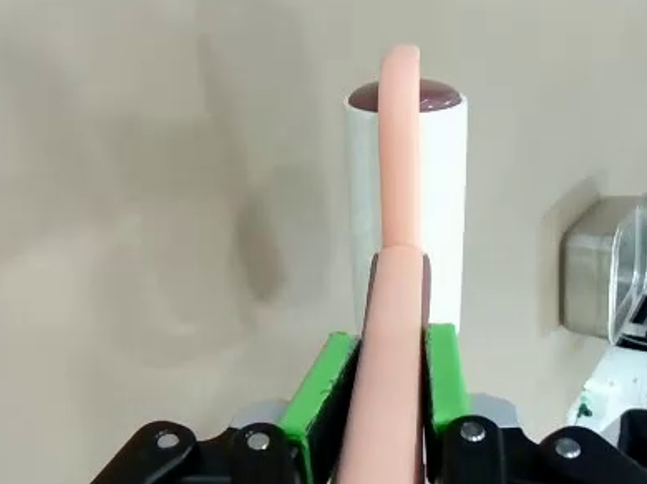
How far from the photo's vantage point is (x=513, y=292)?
0.478 metres

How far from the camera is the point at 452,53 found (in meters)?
0.365

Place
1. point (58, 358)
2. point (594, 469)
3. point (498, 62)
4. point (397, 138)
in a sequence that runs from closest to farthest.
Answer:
point (594, 469), point (397, 138), point (58, 358), point (498, 62)

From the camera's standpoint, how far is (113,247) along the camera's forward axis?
0.210 meters

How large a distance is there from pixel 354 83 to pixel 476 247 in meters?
0.175

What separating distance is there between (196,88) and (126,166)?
42 millimetres

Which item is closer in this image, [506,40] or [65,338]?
[65,338]

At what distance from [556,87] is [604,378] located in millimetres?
716

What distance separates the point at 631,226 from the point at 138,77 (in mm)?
586

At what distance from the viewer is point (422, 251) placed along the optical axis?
18.0cm

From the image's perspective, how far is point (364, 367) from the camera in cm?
13.8

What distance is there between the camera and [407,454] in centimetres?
11.6

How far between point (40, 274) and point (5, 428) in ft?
0.184

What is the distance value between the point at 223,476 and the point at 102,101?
0.464 feet

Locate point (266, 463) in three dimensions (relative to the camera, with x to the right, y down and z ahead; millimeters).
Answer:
(-11, 39, 102)

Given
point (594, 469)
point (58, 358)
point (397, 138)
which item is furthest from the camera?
point (58, 358)

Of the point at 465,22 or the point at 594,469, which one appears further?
the point at 465,22

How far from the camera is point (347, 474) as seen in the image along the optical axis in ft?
0.371

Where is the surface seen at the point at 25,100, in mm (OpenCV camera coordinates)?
(-97, -44, 175)

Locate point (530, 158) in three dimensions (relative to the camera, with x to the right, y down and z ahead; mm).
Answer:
(171, -69, 477)

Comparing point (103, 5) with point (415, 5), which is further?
point (415, 5)

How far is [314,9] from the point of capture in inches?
10.53

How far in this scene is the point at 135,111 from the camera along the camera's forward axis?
8.18 inches
